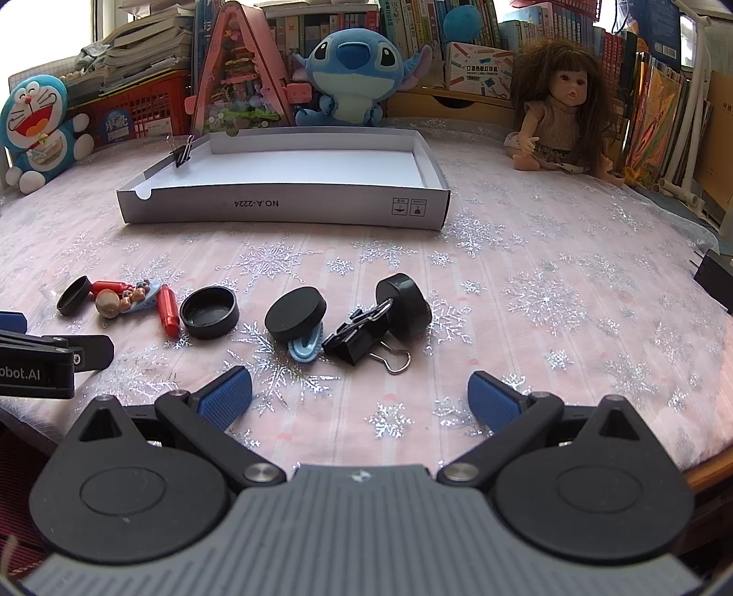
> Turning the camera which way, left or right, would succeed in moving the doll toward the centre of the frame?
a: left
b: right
b
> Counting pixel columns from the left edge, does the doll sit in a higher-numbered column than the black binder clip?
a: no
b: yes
b
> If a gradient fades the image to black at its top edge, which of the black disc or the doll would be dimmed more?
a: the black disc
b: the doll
b
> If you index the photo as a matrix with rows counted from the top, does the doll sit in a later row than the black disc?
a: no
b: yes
a
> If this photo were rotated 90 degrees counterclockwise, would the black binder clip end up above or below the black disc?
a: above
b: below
b
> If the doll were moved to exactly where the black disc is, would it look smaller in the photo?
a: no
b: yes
a
